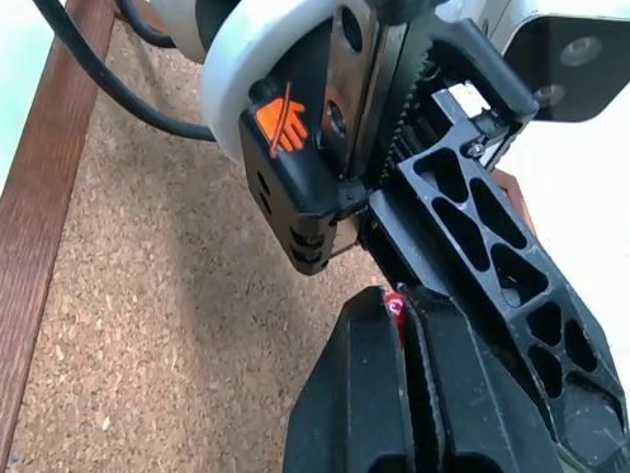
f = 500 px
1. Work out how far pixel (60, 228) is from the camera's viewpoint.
15.6 centimetres
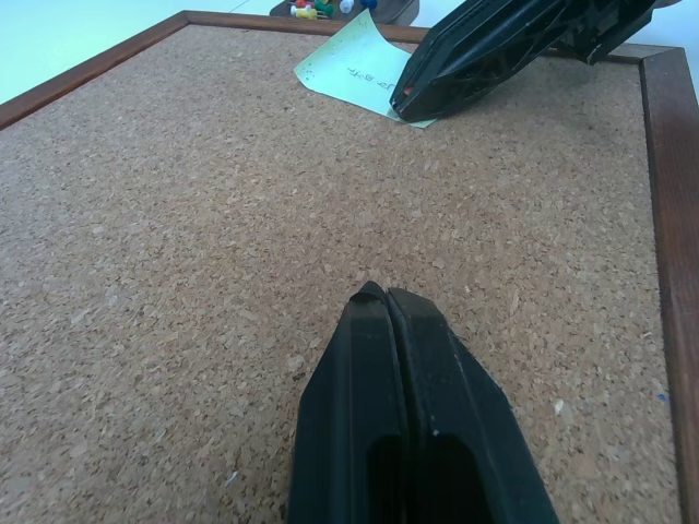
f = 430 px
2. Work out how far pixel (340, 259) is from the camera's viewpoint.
12.3 centimetres
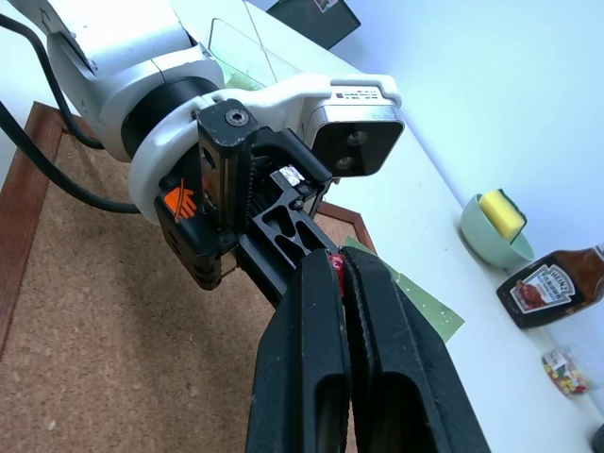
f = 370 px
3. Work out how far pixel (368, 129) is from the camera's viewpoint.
16.2 centimetres
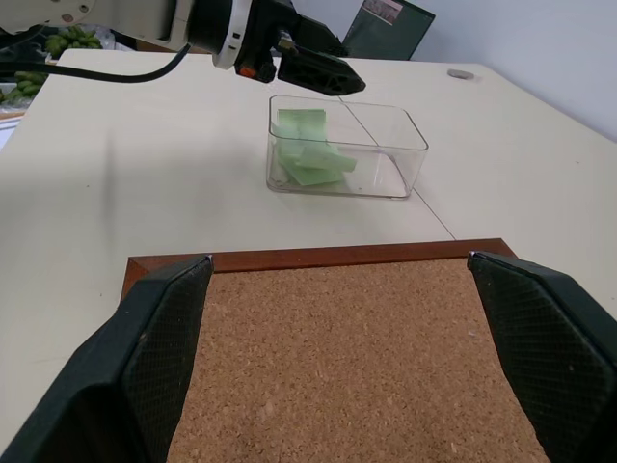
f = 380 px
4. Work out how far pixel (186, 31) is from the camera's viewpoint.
26.1 centimetres
